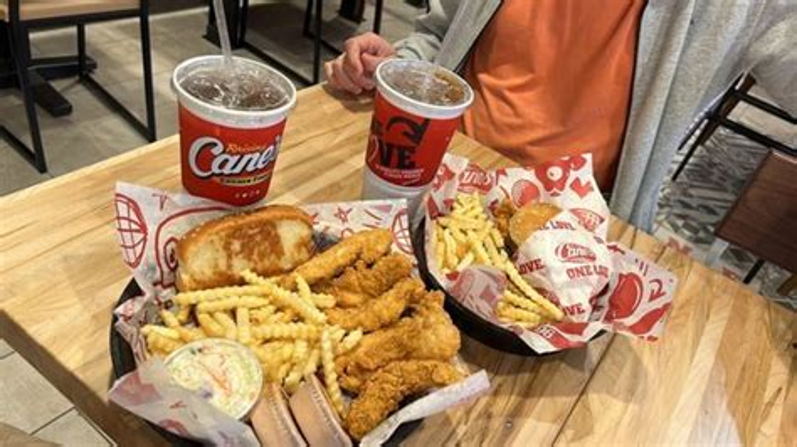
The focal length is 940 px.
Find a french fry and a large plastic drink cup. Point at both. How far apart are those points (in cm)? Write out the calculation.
French fry: pixel (217, 294), depth ≈ 80.3 cm
Large plastic drink cup: pixel (411, 128), depth ≈ 92.3 cm
Offset in the image plane ≈ 22.6 cm
Depth offset = 92.3 − 80.3 = 12.0 cm
Total distance = √(offset in the image plane² + depth offset²) = √(22.6² + 12.0²) = 25.6 cm
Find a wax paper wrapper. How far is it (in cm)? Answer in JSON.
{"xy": [555, 256], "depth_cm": 90.8}
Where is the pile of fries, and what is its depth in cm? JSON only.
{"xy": [263, 328], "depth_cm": 78.8}
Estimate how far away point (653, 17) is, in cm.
123.9
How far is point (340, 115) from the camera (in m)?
1.225
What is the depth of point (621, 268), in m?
0.934
